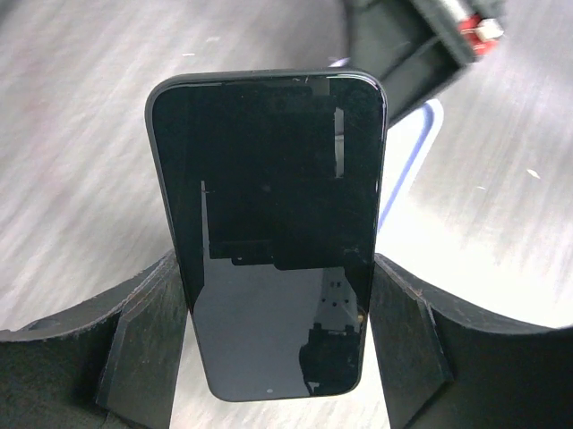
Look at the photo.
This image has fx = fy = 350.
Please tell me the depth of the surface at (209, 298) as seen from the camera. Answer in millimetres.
I'd estimate 130 mm.
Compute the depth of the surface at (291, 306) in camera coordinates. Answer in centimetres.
I'd say 13.4 cm.
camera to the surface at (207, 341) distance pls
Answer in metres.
0.142 m, roughly.
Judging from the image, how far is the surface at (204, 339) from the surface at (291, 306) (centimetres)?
My estimate is 3.9 cm.
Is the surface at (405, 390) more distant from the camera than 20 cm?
No
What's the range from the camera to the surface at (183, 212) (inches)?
It's roughly 4.4 in from the lens.
